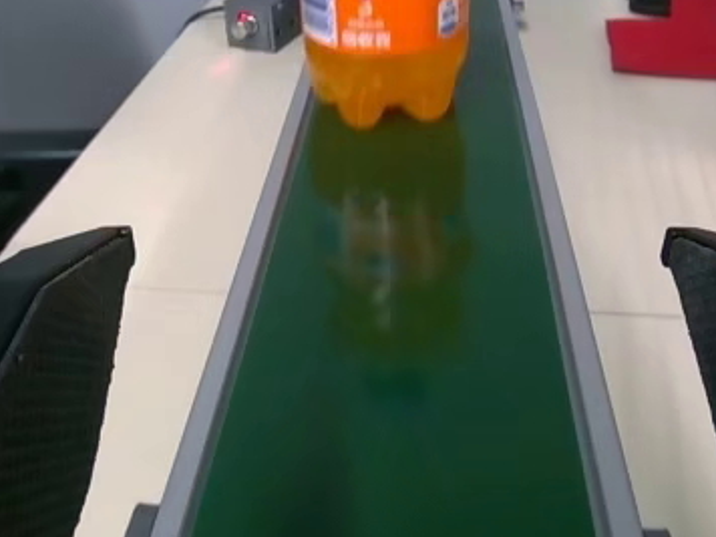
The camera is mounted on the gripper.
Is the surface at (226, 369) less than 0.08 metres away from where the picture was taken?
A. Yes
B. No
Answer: B
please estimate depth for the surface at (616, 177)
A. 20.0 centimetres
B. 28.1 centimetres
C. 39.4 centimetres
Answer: C
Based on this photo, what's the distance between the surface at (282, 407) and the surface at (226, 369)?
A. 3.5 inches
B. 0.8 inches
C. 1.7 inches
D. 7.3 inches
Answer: B
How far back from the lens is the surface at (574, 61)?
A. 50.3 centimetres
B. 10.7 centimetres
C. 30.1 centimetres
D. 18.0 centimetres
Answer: A
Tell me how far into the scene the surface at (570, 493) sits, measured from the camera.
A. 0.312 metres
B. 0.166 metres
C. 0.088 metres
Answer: B
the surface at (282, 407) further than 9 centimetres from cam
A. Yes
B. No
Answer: A
